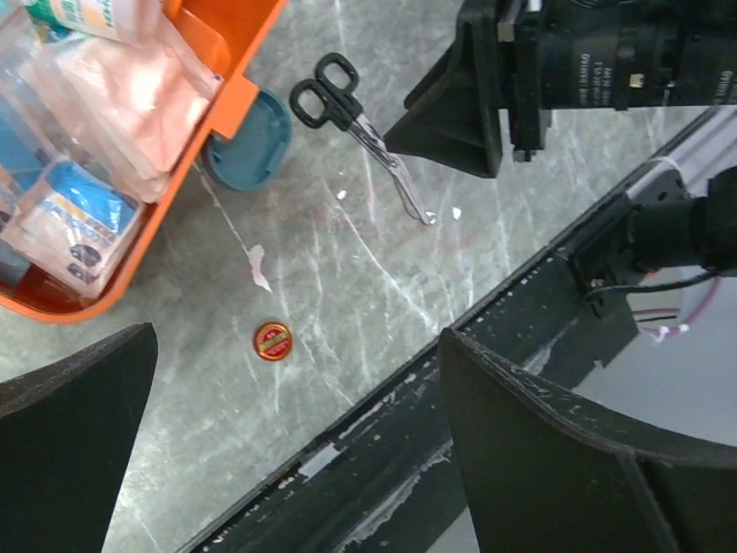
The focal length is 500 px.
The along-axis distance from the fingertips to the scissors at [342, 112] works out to 24.5 centimetres.
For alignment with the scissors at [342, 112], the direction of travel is right.
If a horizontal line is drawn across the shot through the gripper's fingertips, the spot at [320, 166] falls above it.
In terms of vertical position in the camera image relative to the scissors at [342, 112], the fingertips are further down.
